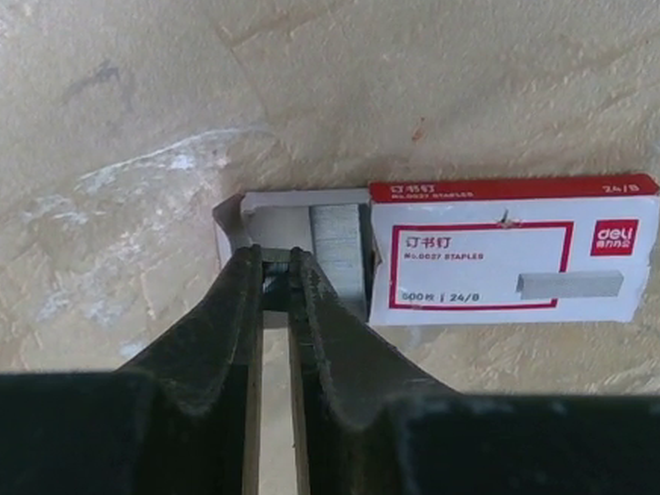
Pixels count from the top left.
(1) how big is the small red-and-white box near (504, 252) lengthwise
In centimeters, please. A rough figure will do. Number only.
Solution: 7
